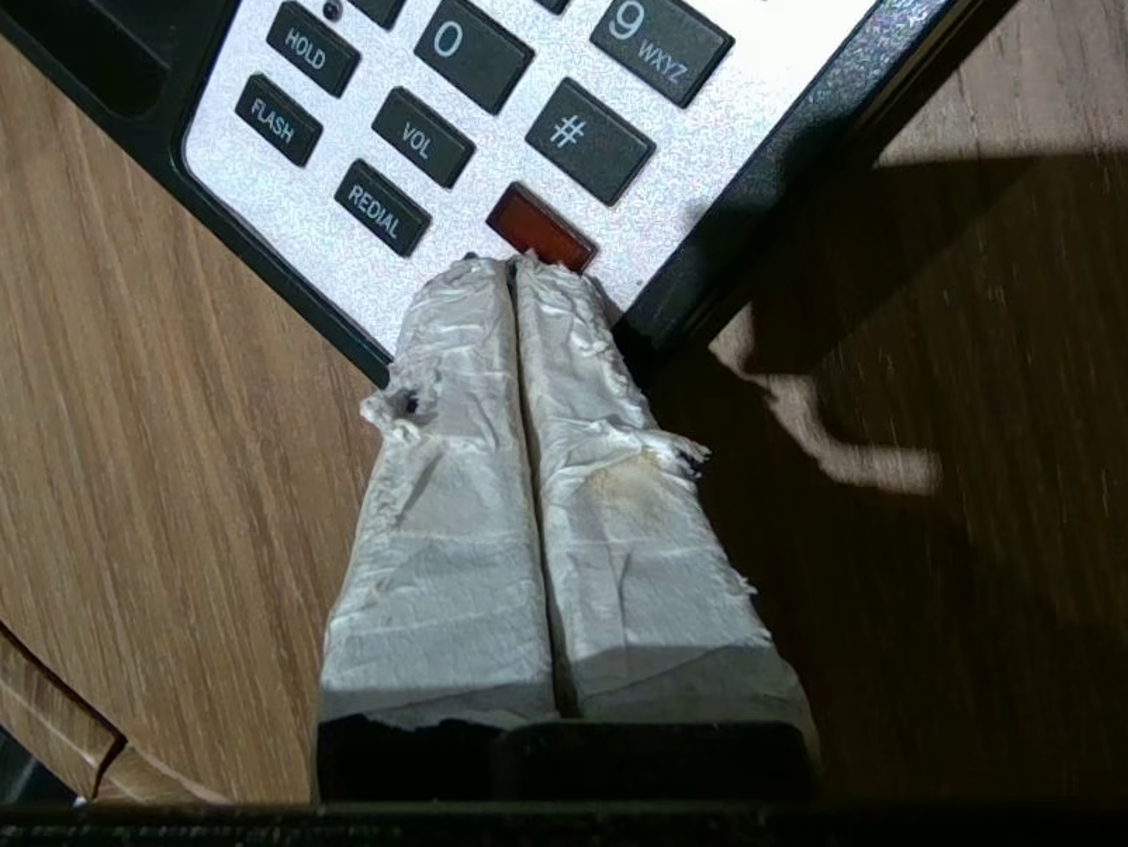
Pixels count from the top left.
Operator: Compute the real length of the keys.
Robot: That's around 0.6 in.
